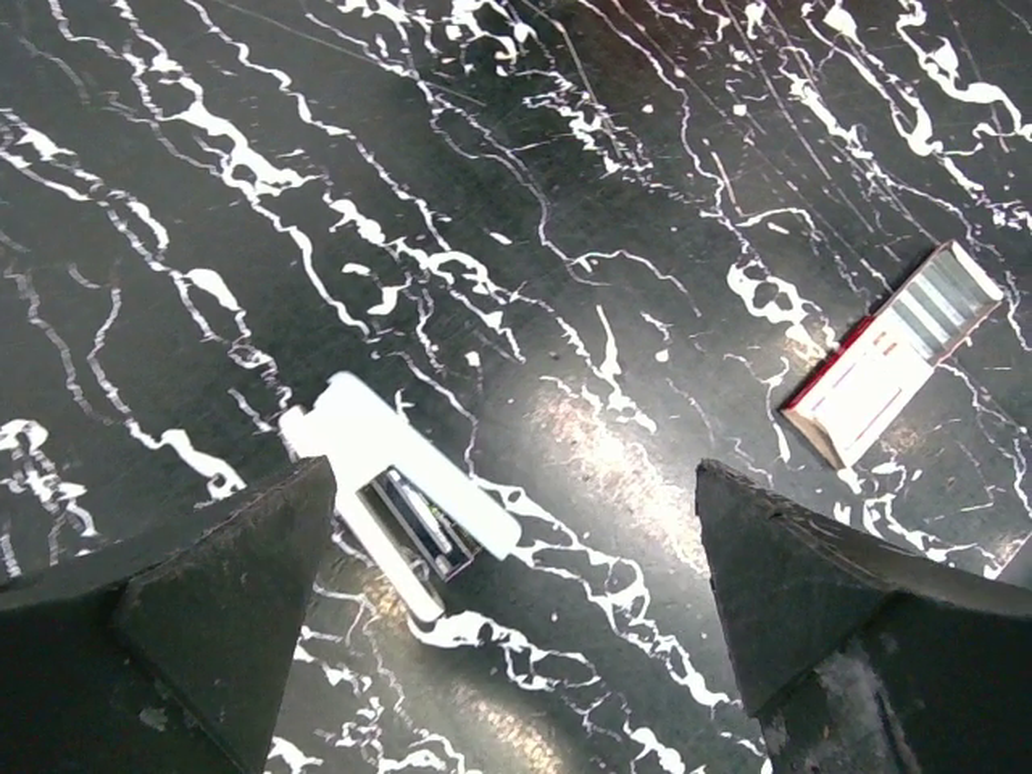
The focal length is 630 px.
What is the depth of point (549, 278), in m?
0.301
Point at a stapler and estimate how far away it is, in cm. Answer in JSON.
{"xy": [403, 516], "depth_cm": 26.4}
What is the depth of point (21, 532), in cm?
26.4
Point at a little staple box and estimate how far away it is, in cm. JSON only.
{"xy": [887, 363], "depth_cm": 30.3}
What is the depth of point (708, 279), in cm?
31.0
